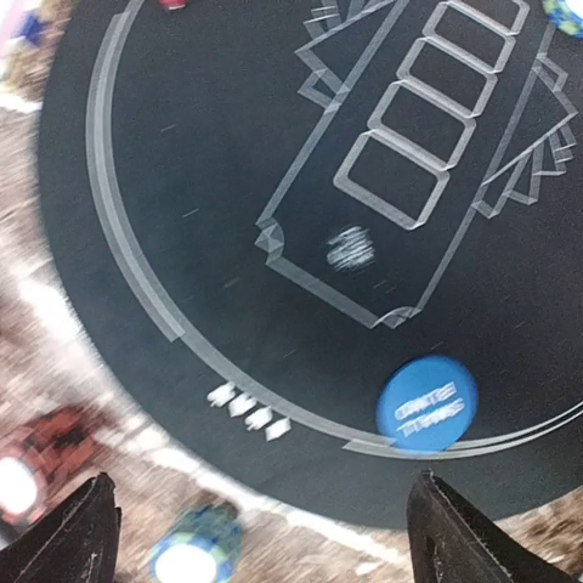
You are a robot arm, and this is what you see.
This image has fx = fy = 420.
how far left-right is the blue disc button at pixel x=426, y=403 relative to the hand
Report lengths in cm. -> Around 7.8cm right.
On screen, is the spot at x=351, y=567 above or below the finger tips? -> In the photo, the spot at x=351, y=567 is below the finger tips.
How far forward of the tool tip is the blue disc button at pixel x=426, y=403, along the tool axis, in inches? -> Around 3.2in forward.
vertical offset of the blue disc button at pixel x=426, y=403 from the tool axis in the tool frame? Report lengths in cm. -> Move 4.0cm down.
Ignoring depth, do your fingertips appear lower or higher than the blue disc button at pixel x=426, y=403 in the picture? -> The fingertips are lower in the picture.
